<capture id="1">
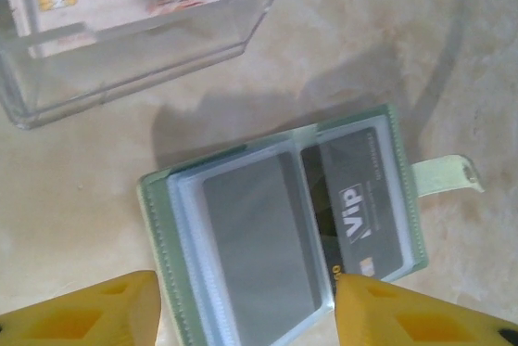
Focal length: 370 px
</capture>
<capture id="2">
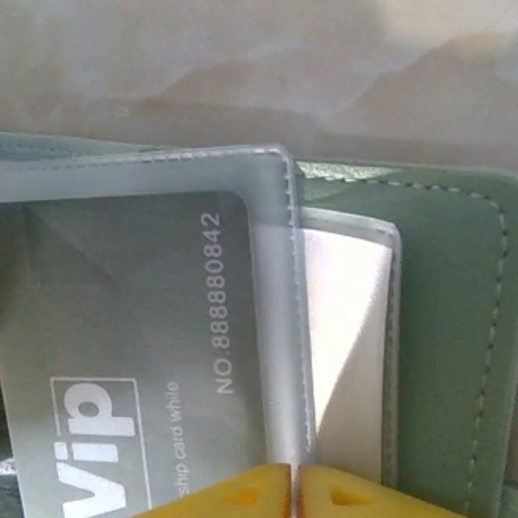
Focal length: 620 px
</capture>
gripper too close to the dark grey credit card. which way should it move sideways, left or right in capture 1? left
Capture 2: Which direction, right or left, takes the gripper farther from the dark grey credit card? right
